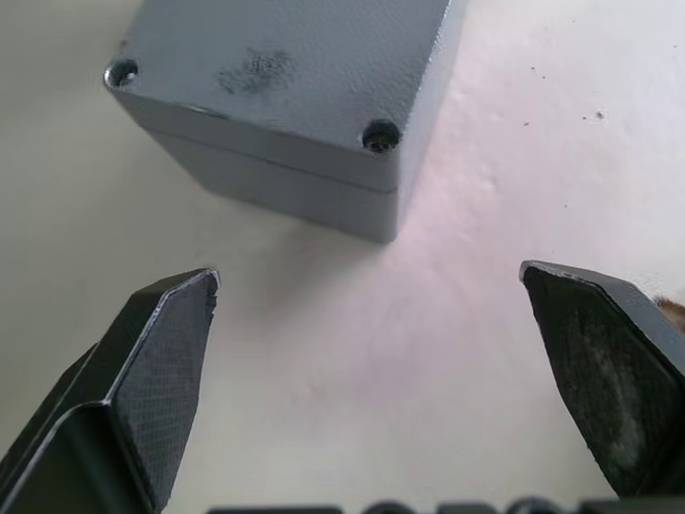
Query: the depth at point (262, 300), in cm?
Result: 13.4
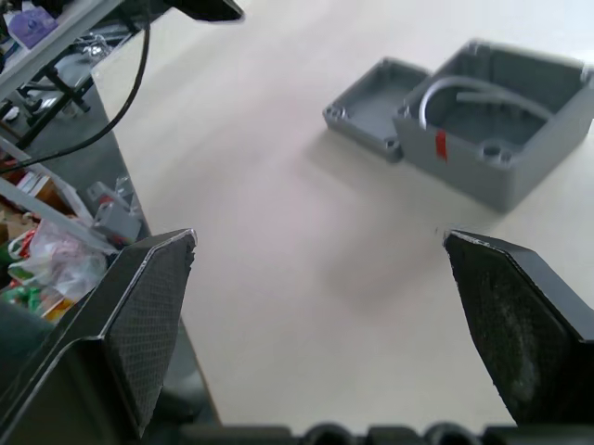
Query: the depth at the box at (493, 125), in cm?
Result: 22.8
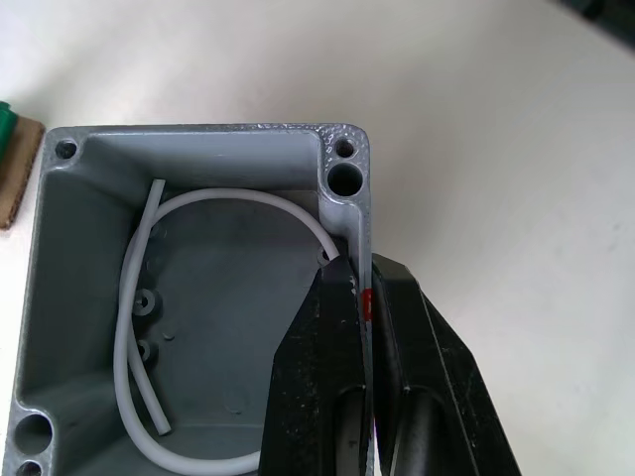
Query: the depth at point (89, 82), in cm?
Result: 15.2
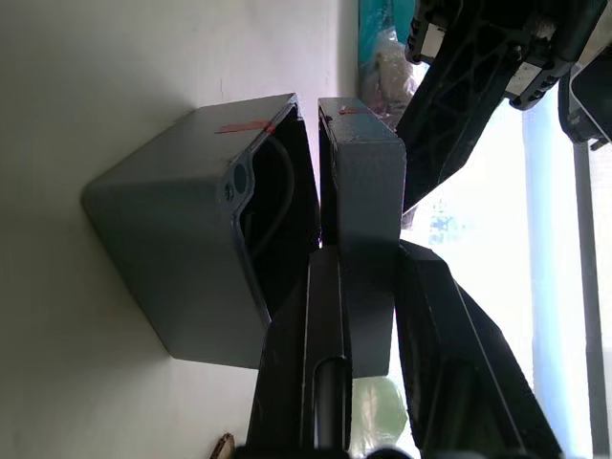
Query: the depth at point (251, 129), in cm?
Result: 10.9
